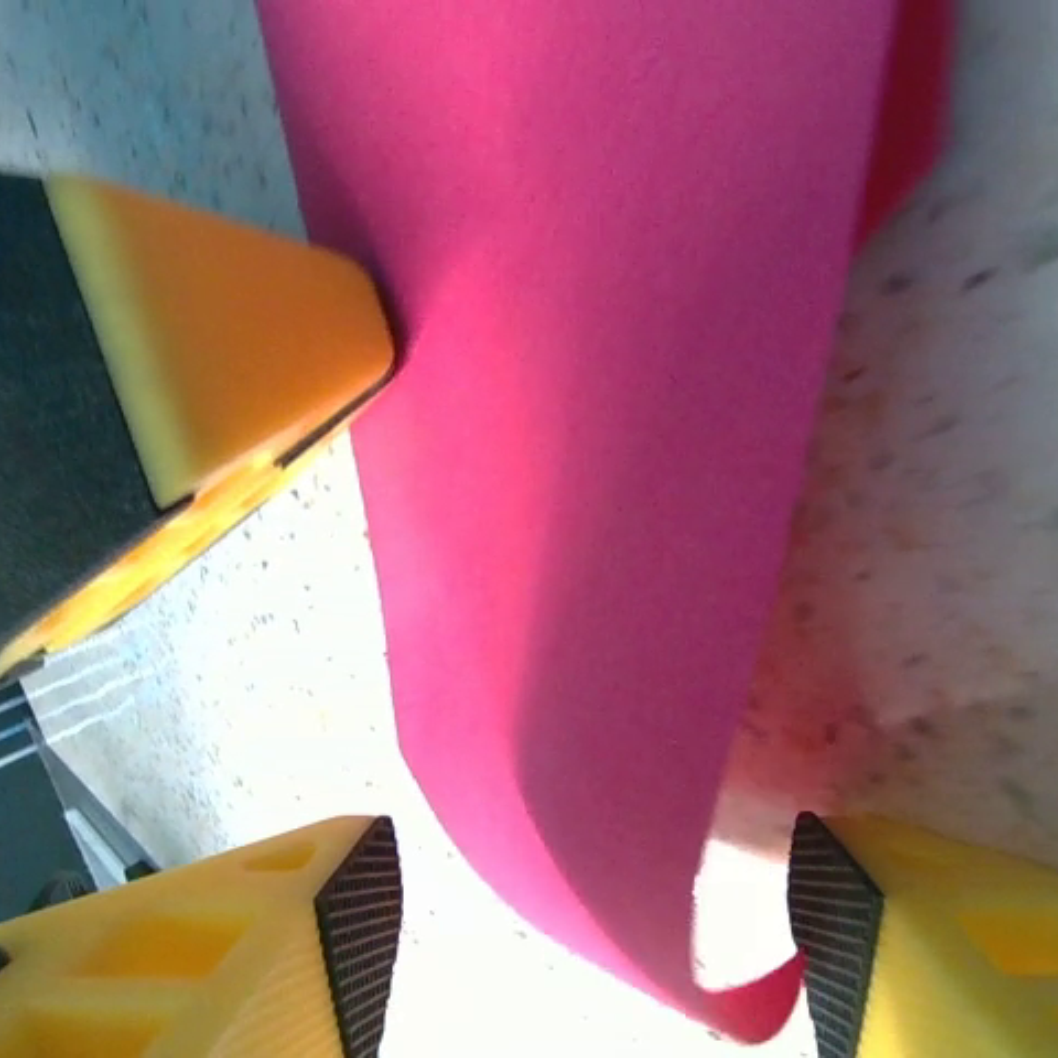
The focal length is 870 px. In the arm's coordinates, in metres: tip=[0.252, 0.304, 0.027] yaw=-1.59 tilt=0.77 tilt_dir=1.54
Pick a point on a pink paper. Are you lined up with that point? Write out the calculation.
Pink paper: at (596, 197)
Where the gripper would land if lowered vertically: (692, 780)
Offset right in the picture: about -0.013 m
Offset up in the picture: about 0.066 m
Picture right, in the arm's axes = (cos(yaw), sin(yaw)) = (cos(-1.59), sin(-1.59)) = (-0.019, -1.000)
Picture up, in the arm's axes = (-sin(yaw), cos(yaw)) = (1.000, -0.019)
Move = offset right * picture right + offset up * picture up = -0.013 * (-0.019, -1.000) + 0.066 * (1.000, -0.019) = (0.066, 0.012) m
Target = tip + move = (0.252, 0.304) + (0.066, 0.012) = (0.318, 0.316) m
Distance to move = sqrt(0.066^2 + 0.012^2) = 0.067 m
Lined up (within 0.02 m)? 0.067 >= 0.02, so no
